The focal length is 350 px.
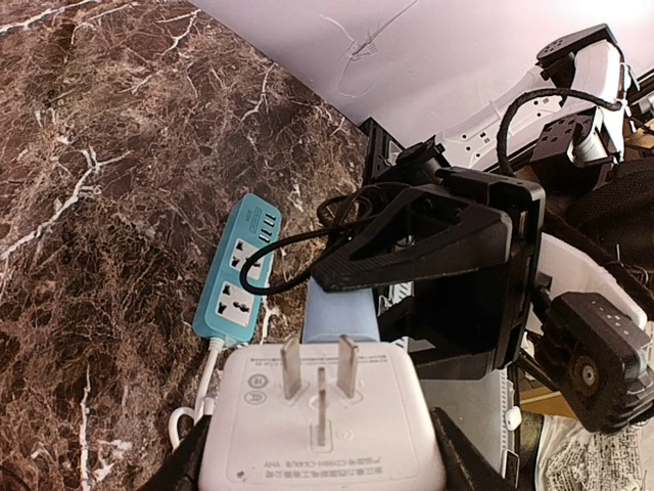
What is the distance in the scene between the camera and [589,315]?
97mm

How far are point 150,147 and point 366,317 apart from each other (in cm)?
32.5

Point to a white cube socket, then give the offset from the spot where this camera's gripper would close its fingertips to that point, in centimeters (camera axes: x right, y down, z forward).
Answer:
(322,419), offset (-0.1, -1.3, -1.6)

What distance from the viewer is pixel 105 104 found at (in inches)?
12.68

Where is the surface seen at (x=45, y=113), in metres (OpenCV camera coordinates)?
(-0.283, -0.139, 0.269)

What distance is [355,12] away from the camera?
0.54 metres

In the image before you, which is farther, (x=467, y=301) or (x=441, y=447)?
(x=467, y=301)

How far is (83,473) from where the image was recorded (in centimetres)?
18.7

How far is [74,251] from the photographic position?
0.25m

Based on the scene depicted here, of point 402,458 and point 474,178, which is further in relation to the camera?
point 474,178

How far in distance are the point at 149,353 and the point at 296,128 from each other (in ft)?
1.30

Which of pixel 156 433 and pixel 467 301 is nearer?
pixel 467 301

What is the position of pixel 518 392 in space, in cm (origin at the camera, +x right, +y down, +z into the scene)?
(47.9, 34.6, 69.7)

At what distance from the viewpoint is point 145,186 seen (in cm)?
32.4

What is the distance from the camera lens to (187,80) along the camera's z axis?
419mm

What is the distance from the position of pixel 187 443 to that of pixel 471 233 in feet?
0.40

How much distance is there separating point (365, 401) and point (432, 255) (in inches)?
2.64

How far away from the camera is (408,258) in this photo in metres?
0.13
